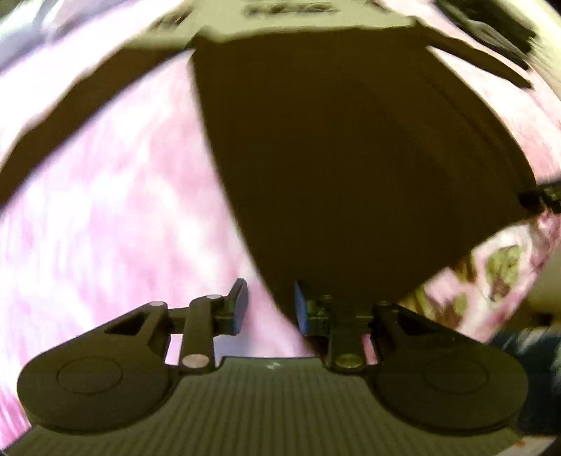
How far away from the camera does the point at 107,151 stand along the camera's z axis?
0.207 metres

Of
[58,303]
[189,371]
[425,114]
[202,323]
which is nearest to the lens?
[189,371]

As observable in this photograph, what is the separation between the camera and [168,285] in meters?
0.163

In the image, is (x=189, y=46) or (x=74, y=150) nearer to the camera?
(x=74, y=150)

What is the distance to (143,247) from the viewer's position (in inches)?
6.77

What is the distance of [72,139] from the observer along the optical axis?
214 millimetres

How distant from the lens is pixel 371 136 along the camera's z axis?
0.709 ft

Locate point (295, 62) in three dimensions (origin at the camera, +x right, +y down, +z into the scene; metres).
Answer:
(0.026, -0.184, 0.258)

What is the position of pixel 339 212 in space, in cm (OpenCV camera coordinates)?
(4.7, -0.9, 18.5)

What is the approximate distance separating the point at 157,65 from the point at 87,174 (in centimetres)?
16.9

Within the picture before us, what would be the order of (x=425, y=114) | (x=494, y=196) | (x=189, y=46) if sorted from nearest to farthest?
(x=494, y=196) → (x=425, y=114) → (x=189, y=46)

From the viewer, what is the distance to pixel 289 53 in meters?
0.268

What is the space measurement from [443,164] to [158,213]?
10.05 inches

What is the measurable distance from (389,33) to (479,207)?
12.93 inches

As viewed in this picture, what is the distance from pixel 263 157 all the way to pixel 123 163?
12.4 centimetres

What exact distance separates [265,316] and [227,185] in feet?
0.322

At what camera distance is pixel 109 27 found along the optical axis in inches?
12.98

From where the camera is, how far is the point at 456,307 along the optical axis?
0.164m

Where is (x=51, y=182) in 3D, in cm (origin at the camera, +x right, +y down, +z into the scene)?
(-22.3, -4.2, 19.2)

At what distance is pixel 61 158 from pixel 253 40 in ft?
0.890

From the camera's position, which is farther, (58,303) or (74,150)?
(74,150)

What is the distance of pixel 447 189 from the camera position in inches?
7.85
